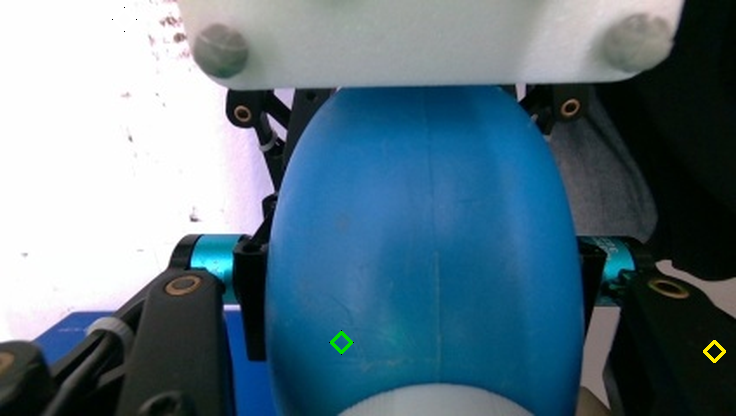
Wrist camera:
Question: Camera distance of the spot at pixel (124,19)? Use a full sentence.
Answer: The spot at pixel (124,19) lies at roughly 0.256 m from the camera.

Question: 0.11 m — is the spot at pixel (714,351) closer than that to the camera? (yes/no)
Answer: yes

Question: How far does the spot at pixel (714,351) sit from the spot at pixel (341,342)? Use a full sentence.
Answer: Measured point to point, the spot at pixel (341,342) and the spot at pixel (714,351) are 0.058 m apart.

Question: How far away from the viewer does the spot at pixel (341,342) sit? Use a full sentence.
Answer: From the lens, the spot at pixel (341,342) is about 0.061 m away.

